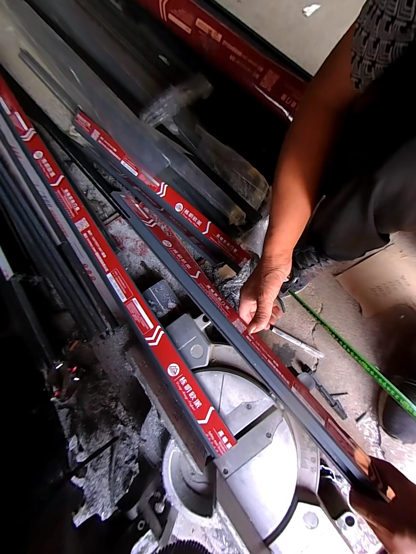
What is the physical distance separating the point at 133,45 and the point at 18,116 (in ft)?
1.602

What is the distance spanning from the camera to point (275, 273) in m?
0.340

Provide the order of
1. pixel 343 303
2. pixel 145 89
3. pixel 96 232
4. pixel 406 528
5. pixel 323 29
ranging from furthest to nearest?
pixel 323 29 > pixel 145 89 > pixel 343 303 > pixel 96 232 > pixel 406 528

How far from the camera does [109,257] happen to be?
442mm

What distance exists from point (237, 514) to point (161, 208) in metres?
0.641

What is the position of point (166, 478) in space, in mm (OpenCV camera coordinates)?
(-70, 338, 348)

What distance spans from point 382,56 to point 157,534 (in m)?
0.594

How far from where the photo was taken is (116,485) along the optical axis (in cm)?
43.2

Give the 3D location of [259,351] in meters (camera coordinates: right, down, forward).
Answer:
(0.092, 0.133, 0.372)

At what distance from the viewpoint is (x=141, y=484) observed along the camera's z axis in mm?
357

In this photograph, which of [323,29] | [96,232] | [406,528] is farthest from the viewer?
[323,29]

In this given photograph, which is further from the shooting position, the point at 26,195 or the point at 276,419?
the point at 26,195

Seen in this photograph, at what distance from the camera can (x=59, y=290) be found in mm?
453

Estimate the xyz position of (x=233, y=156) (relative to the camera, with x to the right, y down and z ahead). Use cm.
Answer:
(5.6, -26.2, 45.2)

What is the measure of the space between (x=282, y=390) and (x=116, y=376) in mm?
365

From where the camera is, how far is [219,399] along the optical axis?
38.8 centimetres

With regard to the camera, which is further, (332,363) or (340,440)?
(332,363)

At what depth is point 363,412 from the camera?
0.455 m

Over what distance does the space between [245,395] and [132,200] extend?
1.602 feet

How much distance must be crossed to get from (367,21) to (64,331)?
70.6 centimetres

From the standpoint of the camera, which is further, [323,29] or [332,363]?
[323,29]

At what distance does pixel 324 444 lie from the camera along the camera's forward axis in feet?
1.073

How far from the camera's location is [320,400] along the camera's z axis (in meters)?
0.468
